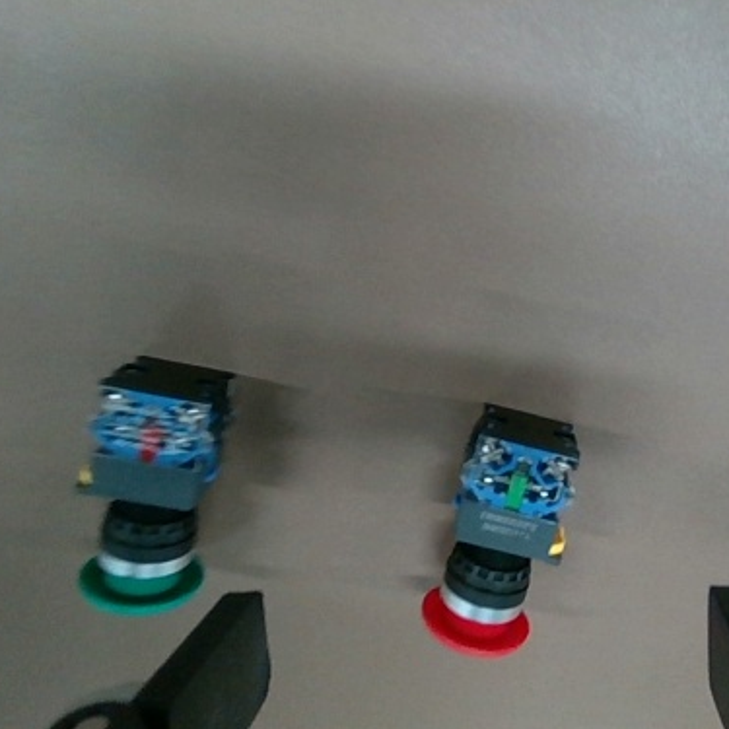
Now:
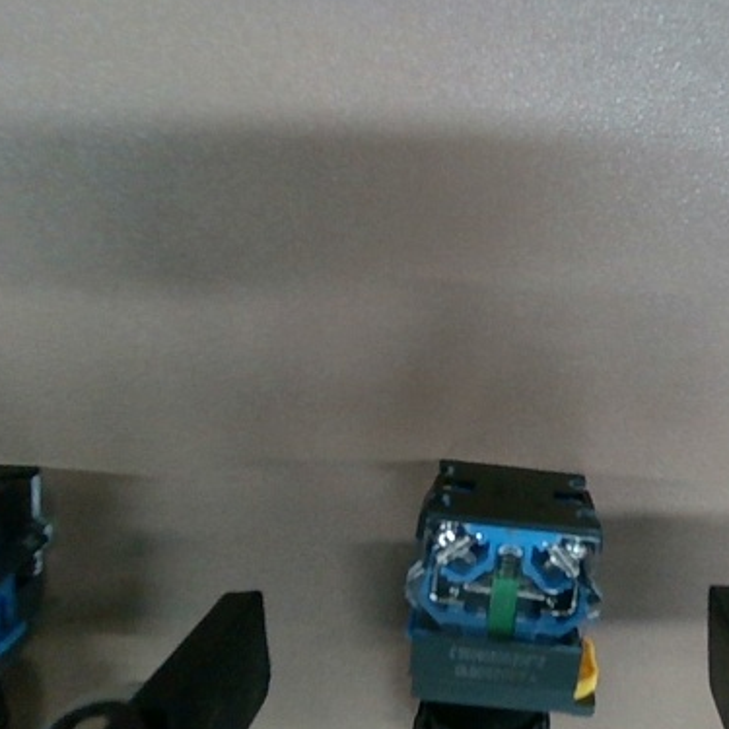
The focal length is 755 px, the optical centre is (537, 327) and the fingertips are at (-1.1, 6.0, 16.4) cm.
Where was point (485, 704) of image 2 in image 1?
[496, 548]
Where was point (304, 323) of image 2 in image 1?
[412, 308]
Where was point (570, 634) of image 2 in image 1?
[553, 514]
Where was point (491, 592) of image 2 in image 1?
[510, 483]
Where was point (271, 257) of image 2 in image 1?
[392, 251]
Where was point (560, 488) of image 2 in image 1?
[557, 430]
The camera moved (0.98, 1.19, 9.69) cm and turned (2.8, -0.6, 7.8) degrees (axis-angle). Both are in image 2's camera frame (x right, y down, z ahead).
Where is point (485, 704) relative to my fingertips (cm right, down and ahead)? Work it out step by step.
In image 1: (496, 548)
Lens distortion: small
Without the rotation = (496, 548) rotated by (-2.8, 0.6, -7.8) degrees = (537, 592)
Parallax in y = 592 − 704 = -112 px
Pixels from centre = 592 − 327 = 265 px
Depth = (focal length × move down − pixels from centre × move ahead) / parallax = (755 × 1.19 − 265 × 9.69) / (-112) = (898.45 − 2567.85) / (-112) = -1669.4 / (-112) = 14.9 cm
Right of the camera = (x − centre x) × depth / focal length = (485 − 537) × 14.9 / 755 = -1.0 cm
Down from the camera = (y − centre y) × depth / focal length = (704 − 327) × 14.9 / 755 = 7.4 cm
From the fingertips = (right, down, depth) − fingertips = (-1.0, 7.4, 14.9) − (-1.1, 6.0, 16.4) = (0.1, 1.4, -1.5) cm
Between the fingers? maybe
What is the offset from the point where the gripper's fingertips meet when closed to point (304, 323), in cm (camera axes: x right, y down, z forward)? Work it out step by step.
In image 1: (412, 308)
Lens distortion: small
Without the rotation = (412, 308) rotated by (-2.8, 0.6, -7.8) degrees = (421, 361)
Parallax in x = 421 − 304 = 117 px
Pixels from centre = 421 − 537 = -116 px
Depth = (focal length × move right − pixels from centre × move ahead) / parallax = (755 × 0.98 − (-116) × 9.69) / 117 = (739.9 − (-1124.04)) / 117 = 1863.94 / 117 = 15.9 cm
Right of the camera = (x − centre x) × depth / focal length = (304 − 537) × 15.9 / 755 = -4.9 cm
Down from the camera = (y − centre y) × depth / focal length = (323 − 327) × 15.9 / 755 = -0.1 cm
From the fingertips = (right, down, depth) − fingertips = (-4.9, -0.1, 15.9) − (-1.1, 6.0, 16.4) = (-3.8, -6.1, -0.5) cm
Between the fingers? no
